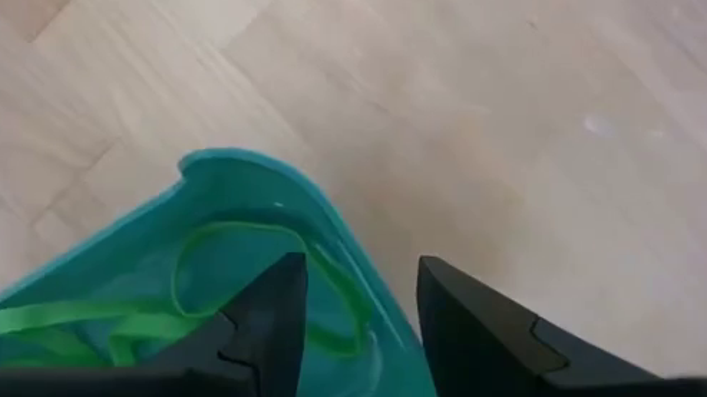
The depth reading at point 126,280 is 6.2 inches.
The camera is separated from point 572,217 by 6.4 inches.
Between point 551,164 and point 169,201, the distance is 5.1 inches.
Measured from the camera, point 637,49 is 6.3 inches away.
